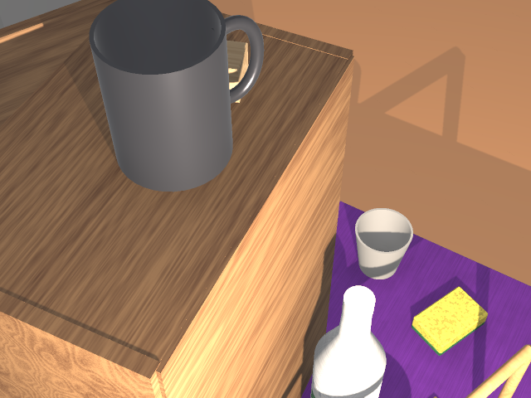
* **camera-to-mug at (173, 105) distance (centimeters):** 48.3
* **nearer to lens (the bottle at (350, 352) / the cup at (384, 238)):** bottle
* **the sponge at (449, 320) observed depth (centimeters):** 101.7
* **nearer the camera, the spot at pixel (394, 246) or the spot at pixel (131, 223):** spot at pixel (131, 223)
